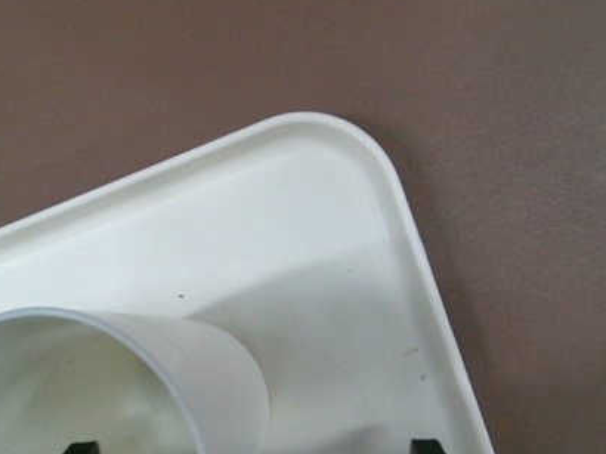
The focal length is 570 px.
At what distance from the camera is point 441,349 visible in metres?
0.179

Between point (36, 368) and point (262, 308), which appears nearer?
point (36, 368)

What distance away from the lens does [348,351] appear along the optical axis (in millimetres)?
188

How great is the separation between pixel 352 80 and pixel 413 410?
0.111 metres

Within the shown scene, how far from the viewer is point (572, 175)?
181 mm

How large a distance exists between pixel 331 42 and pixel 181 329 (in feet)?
0.357

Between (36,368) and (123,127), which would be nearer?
(36,368)

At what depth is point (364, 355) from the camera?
186 mm

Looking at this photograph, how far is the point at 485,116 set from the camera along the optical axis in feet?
0.614

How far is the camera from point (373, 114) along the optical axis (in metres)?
0.194

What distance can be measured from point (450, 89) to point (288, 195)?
63 mm

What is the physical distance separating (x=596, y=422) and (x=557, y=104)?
9.9 cm

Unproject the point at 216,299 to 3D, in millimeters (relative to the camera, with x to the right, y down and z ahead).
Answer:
(-30, 25, 198)

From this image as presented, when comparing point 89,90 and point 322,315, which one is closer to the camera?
point 322,315

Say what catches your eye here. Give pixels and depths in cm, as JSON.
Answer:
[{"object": "tray", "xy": [318, 213], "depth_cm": 19.2}]

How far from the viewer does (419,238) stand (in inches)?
7.03

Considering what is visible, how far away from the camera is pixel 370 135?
0.637ft

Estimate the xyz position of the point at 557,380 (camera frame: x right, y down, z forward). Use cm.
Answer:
(7.9, 4.8, 17.7)
